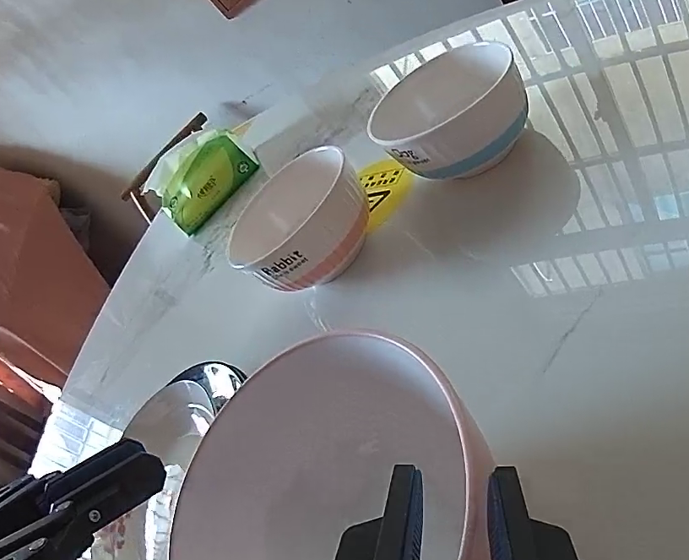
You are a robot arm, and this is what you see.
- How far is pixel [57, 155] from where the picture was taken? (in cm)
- It's roughly 214.8 cm from the lens.
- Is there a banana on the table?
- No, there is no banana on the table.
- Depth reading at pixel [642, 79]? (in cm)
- It's about 31.2 cm away.
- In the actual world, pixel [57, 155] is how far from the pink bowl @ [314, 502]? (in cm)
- My estimate is 247.3 cm.
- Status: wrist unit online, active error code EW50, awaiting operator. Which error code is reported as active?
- EW50
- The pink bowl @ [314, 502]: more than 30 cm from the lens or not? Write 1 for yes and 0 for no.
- 0
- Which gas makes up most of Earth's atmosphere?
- Nitrogen
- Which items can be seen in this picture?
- Bowls, a tissue pack, plates, a table, a yellow sticker and black gripper parts.
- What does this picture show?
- A black gripper holds the rim of a large pink container over a shiny white table with two striped bowls and a green tissue pack.
